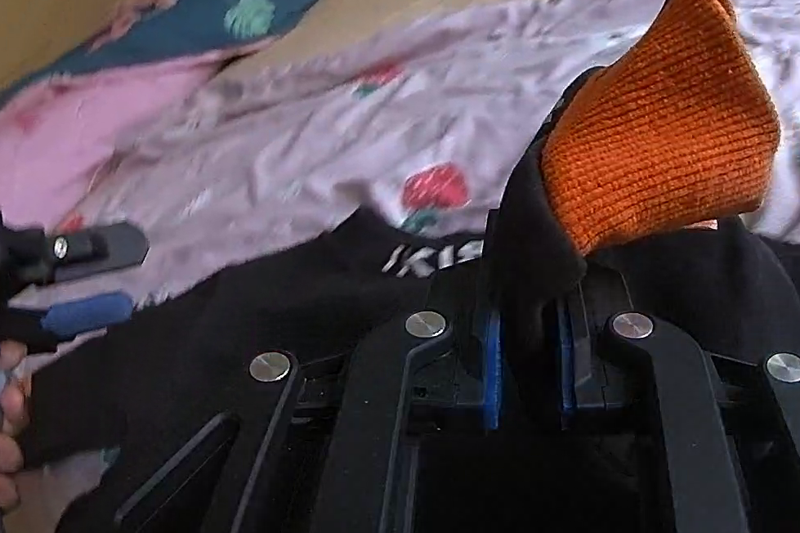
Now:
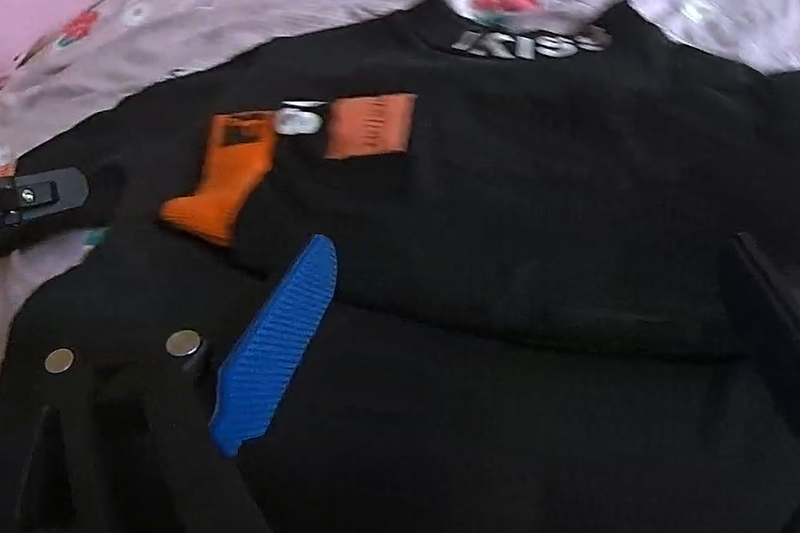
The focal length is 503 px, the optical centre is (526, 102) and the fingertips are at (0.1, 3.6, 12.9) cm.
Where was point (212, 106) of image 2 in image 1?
[188, 344]
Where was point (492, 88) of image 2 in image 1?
[429, 307]
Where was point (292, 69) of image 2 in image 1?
[249, 302]
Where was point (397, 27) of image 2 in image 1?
[333, 251]
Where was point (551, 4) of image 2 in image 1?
[477, 192]
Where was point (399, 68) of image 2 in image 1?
[343, 295]
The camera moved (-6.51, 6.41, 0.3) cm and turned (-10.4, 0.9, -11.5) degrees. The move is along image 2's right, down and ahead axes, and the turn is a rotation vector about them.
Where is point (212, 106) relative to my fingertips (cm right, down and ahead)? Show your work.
Same point in image 1: (188, 344)
Lens distortion: too large to triangulate
Depth by eye ≈ 27.8 cm
Right of the camera ≈ -20.2 cm
Down from the camera ≈ 0.3 cm
From the fingertips = (right, down, depth) − fingertips = (-20.2, 0.3, 27.8) − (0.1, 3.6, 12.9) = (-20.3, -3.3, 14.9) cm
Between the fingers? no
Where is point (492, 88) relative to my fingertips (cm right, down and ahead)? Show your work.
Same point in image 1: (429, 307)
Lens distortion: too large to triangulate
Depth by eye ≈ 27.4 cm
Right of the camera = (x − centre x) × depth ÷ focal length = (492 − 526) × 27.4 ÷ 503 = -1.9 cm
Down from the camera = (y − centre y) × depth ÷ focal length = (88 − 102) × 27.4 ÷ 503 = -0.8 cm
From the fingertips = (right, down, depth) − fingertips = (-1.9, -0.8, 27.4) − (0.1, 3.6, 12.9) = (-2.0, -4.4, 14.5) cm
Between the fingers? no
